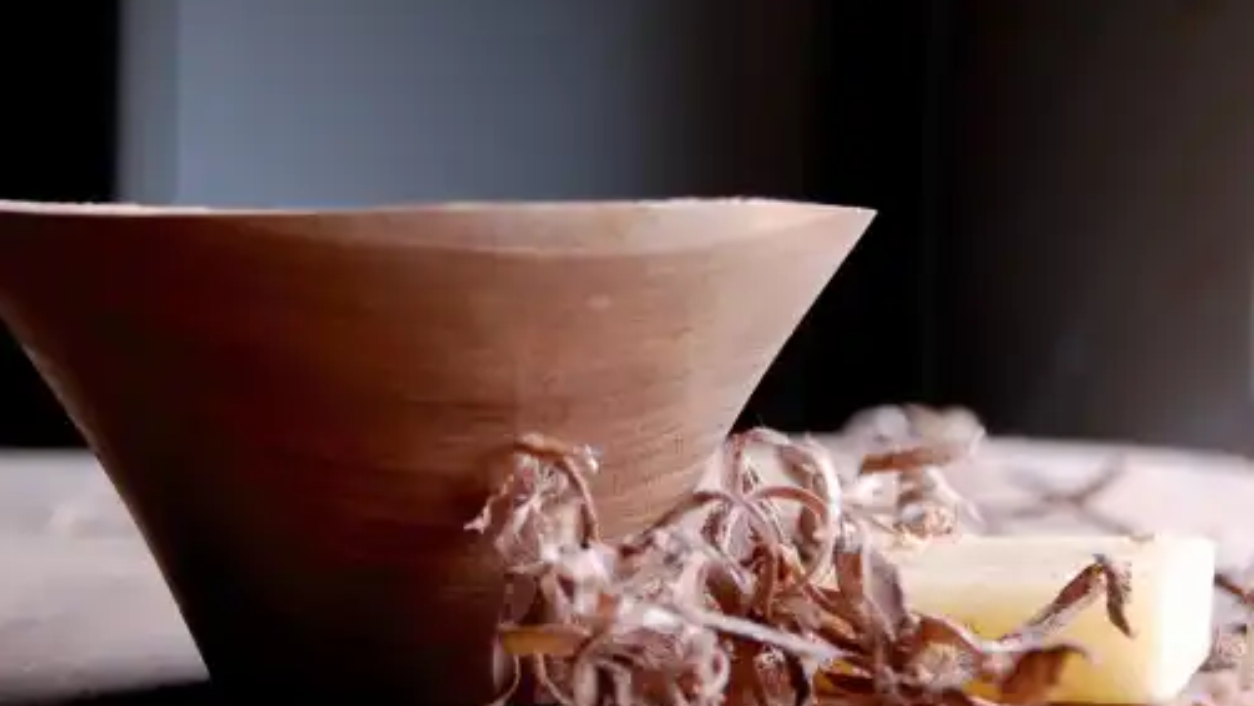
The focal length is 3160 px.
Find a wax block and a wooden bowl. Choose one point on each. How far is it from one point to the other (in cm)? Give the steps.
Wax block: at (1045, 570), depth ~ 51.9 cm
Wooden bowl: at (385, 400), depth ~ 46.2 cm
Difference across the image ~ 10.9 cm
Depth difference = 51.9 - 46.2 = 5.7 cm
Total distance = sqrt(difference across the image**2 + depth difference**2) = sqrt(10.9**2 + 5.7**2) = 12.3 cm
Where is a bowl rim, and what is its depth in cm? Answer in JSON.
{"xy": [357, 210], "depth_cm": 45.1}
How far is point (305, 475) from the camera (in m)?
0.470
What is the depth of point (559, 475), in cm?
47.0
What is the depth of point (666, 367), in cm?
47.4
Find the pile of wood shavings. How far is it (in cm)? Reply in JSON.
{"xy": [794, 617], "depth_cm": 48.1}
